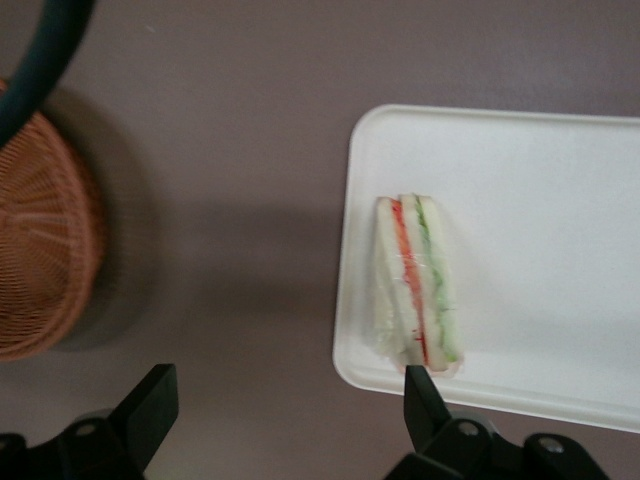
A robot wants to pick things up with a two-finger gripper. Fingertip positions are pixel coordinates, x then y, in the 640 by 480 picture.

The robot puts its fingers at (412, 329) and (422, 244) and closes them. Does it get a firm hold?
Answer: No

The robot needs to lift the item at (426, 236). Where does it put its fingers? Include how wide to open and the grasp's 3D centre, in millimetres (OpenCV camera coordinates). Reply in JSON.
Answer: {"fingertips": [[371, 286], [464, 289]], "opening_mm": 78, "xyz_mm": [82, 37, 335]}

